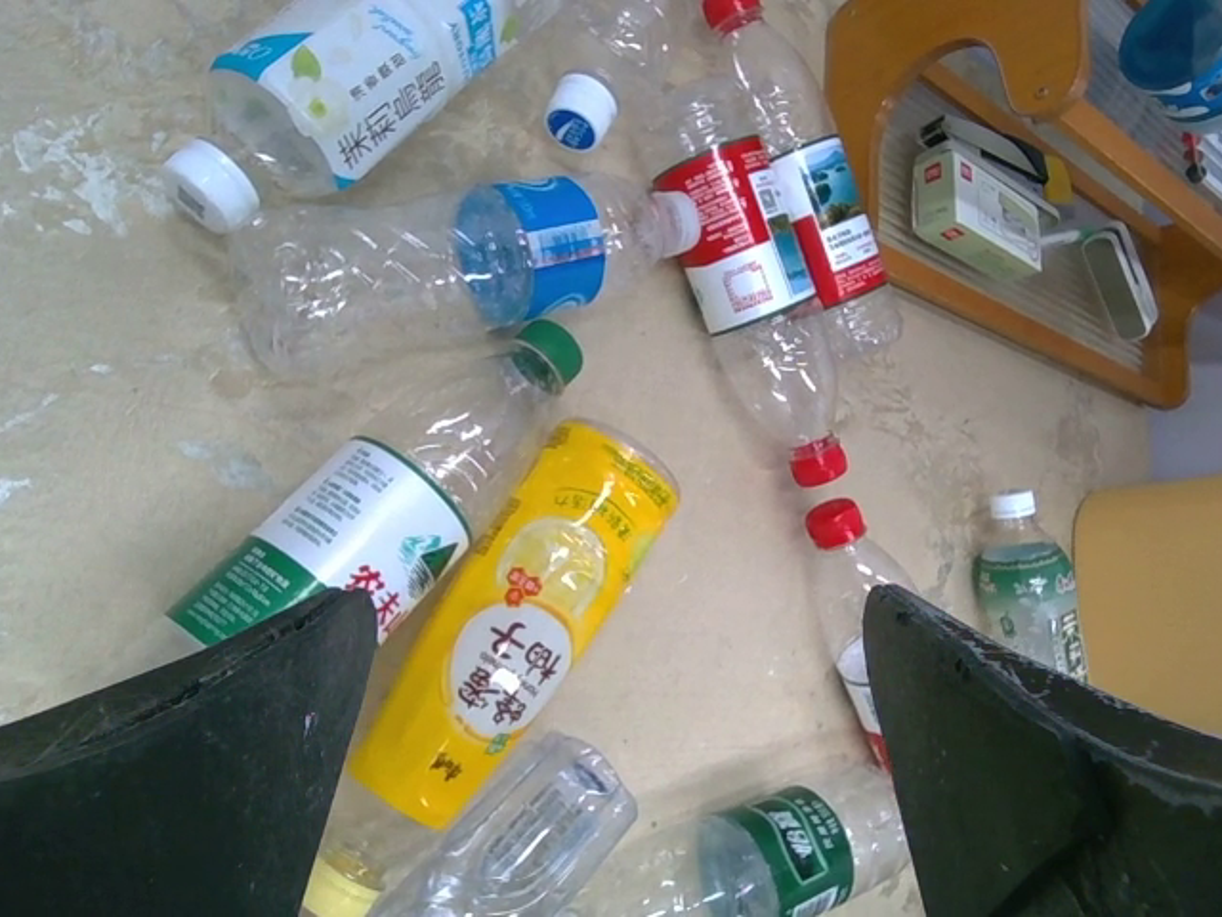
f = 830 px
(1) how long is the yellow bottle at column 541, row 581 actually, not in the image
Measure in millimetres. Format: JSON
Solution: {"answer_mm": 171}
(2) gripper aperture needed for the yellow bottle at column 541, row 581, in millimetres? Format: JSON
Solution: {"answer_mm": 59}
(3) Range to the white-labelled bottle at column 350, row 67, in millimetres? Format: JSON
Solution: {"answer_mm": 302}
